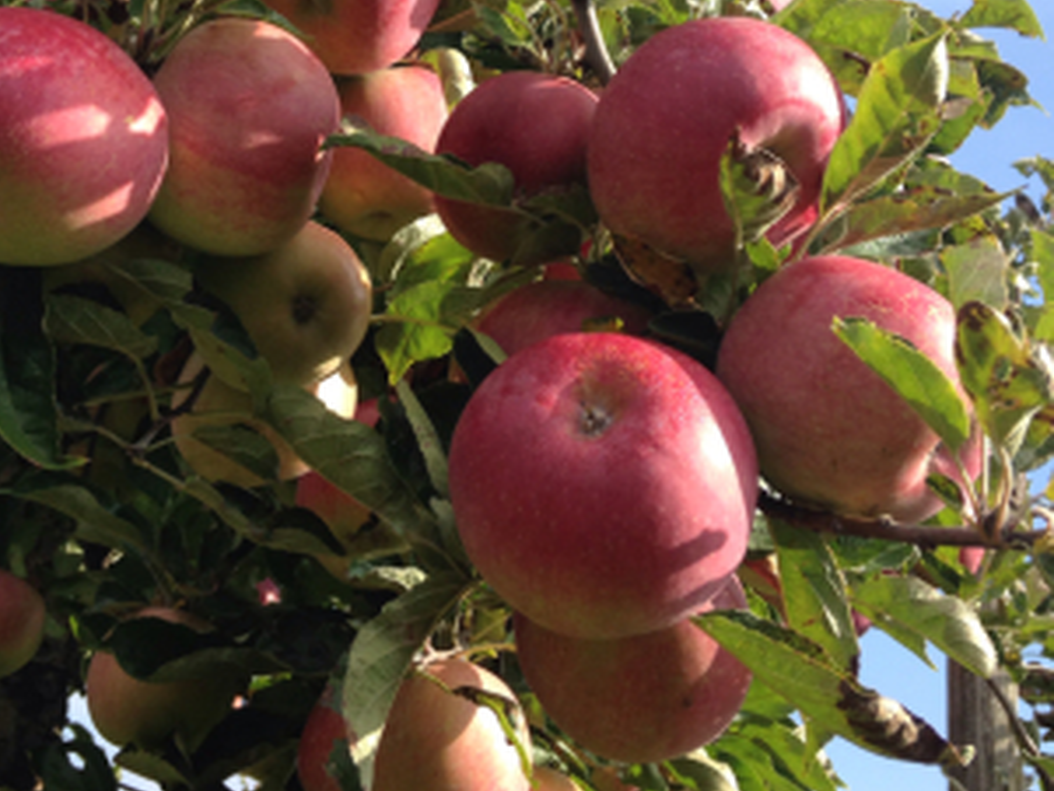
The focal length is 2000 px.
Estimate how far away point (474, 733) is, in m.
0.67
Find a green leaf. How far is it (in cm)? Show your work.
Pixel: (390, 659)
Opposite edges: (362, 782), (432, 575)
Size in pixels = √((432 − 362)² + (782 − 575)²) = 219 px
Real size ≈ 6.5 cm
Depth = focal length × real size ÷ size in pixels = 2000 × 6.5 ÷ 219 = 59.4 cm
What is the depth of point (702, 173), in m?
0.58
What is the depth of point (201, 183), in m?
0.64
